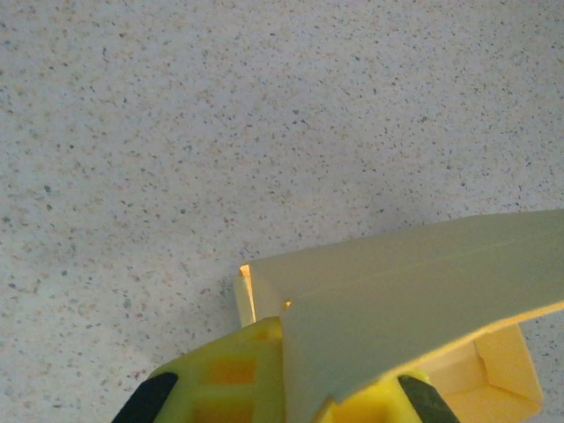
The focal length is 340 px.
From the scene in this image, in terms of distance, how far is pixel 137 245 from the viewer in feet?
0.677

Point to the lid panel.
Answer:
[423, 282]

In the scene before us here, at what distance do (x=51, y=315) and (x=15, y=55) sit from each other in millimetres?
169

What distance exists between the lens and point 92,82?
0.746 ft

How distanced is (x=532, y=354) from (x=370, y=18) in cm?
29.5

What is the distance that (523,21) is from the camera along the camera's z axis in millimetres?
343

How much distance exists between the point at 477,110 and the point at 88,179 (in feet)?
1.015

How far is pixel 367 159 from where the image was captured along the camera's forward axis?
0.258 m

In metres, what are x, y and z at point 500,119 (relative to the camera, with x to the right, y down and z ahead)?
(0.193, -0.081, 0.299)

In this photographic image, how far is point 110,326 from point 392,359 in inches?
7.14

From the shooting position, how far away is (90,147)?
0.707 feet

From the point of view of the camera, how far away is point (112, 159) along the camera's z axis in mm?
217

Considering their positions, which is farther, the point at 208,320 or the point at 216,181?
the point at 216,181

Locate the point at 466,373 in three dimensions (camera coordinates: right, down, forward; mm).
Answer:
(122, 107, 224)

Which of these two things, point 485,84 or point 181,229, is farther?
point 485,84

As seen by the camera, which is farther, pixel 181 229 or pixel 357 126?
pixel 357 126

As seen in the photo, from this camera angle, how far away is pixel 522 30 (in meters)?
0.338

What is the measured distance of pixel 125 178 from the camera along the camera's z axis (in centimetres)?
21.5
